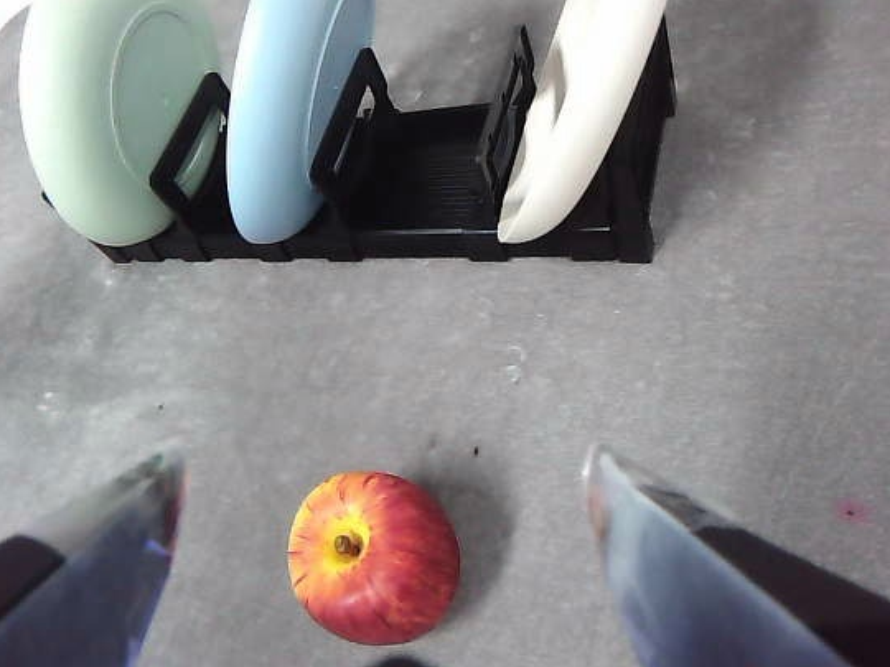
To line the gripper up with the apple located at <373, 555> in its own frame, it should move 0.6 centimeters to the left and 12.0 centimeters down.
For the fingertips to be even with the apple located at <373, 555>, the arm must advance 12.6 centimeters.
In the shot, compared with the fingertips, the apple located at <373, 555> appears lower.
